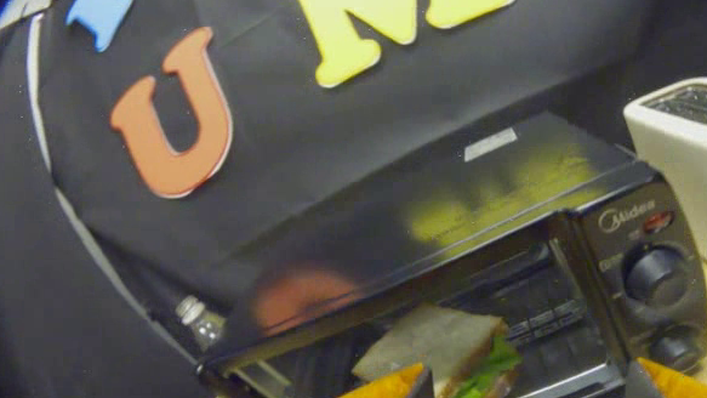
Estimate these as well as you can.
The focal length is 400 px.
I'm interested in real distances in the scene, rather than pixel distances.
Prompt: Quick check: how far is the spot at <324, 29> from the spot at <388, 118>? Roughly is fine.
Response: 0.22 meters

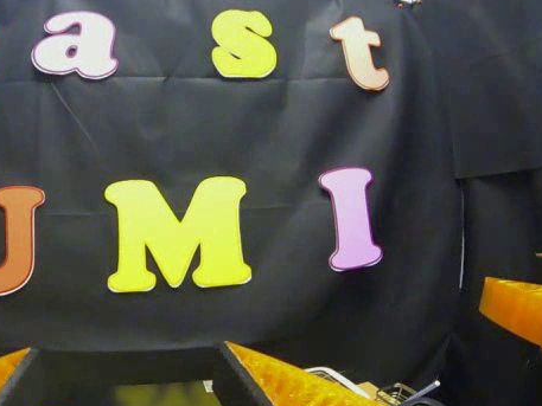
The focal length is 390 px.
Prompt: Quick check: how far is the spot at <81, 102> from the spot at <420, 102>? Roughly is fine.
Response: 0.92 meters

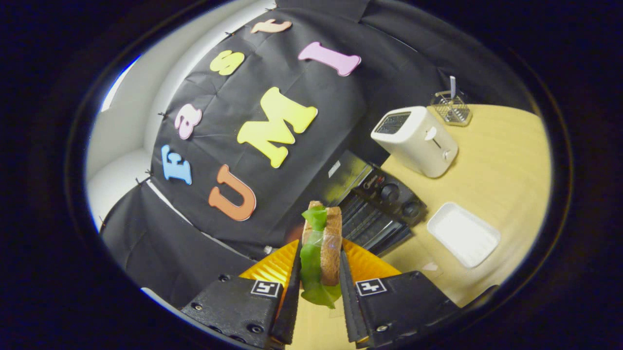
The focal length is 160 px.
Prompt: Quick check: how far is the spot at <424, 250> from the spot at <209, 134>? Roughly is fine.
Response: 1.05 meters

